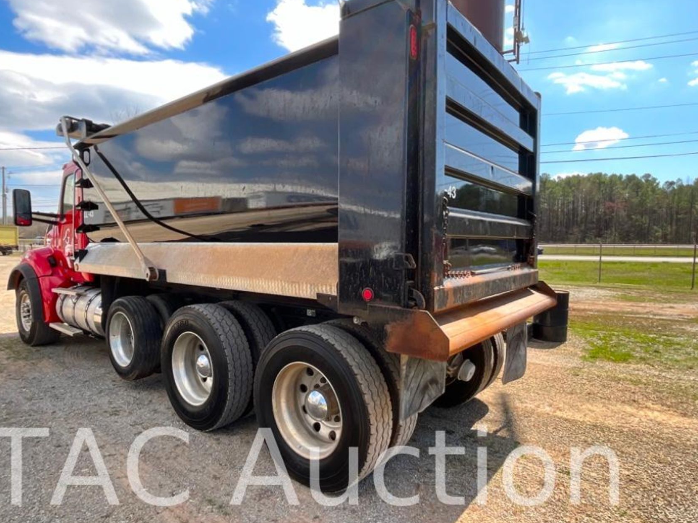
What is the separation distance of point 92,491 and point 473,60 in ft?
12.4

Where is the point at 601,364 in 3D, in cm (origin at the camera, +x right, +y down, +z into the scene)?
(310, 127, 546)

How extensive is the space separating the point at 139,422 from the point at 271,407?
1565 mm

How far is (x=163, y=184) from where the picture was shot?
14.2 ft

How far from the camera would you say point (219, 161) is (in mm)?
3726

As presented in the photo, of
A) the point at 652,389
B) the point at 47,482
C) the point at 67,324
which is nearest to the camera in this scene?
the point at 47,482

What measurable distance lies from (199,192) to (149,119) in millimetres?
1063

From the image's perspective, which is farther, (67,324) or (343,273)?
(67,324)

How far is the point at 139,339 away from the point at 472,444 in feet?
10.8

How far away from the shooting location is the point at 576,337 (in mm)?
6903

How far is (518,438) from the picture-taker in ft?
11.6

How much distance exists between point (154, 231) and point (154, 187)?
0.46m

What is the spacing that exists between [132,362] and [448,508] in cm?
340

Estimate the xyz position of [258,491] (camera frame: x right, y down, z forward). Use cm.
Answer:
(-57, 146, 280)

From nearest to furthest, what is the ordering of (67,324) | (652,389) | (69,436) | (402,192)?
(402,192) < (69,436) < (652,389) < (67,324)

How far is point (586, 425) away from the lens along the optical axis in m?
3.77

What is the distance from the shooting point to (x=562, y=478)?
9.66 feet

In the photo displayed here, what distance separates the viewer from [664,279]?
15370 mm

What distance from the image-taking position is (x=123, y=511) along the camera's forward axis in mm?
2573

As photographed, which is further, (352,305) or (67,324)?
(67,324)

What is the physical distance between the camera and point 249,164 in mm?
3453

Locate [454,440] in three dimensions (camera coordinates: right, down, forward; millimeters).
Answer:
(844, 1426, 3537)

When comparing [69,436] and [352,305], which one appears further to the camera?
[69,436]
